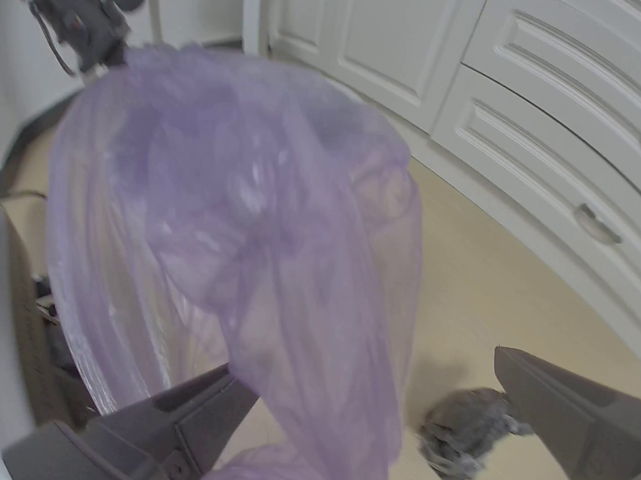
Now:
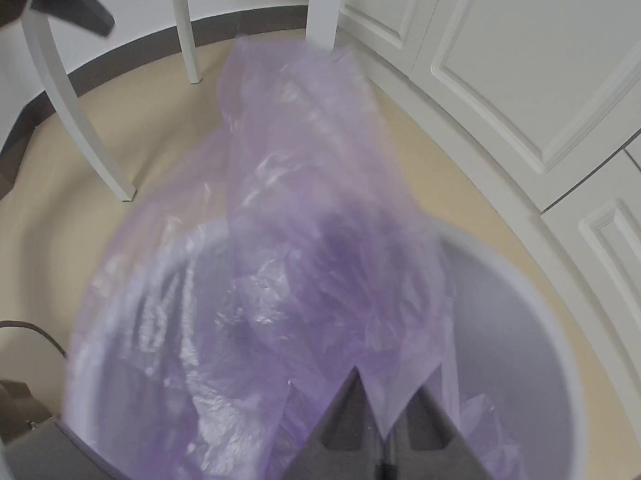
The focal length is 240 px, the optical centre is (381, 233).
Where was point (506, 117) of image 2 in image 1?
[389, 76]
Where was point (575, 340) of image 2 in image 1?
[495, 232]
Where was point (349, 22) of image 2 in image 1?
[281, 43]
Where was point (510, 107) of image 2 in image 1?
[389, 69]
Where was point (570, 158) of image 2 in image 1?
[433, 86]
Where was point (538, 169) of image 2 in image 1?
[417, 103]
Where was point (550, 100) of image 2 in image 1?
[410, 54]
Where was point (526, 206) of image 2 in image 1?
[421, 136]
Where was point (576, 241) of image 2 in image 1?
[460, 145]
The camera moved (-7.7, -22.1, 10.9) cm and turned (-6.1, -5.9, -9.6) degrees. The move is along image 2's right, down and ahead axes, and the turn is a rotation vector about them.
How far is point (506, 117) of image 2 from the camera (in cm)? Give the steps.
In image 1: (389, 76)
Lens distortion: too large to triangulate
Estimated depth ≈ 35.9 cm
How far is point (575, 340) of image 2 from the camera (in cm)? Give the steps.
In image 1: (495, 232)
Lens distortion: too large to triangulate
Estimated depth ≈ 37.1 cm
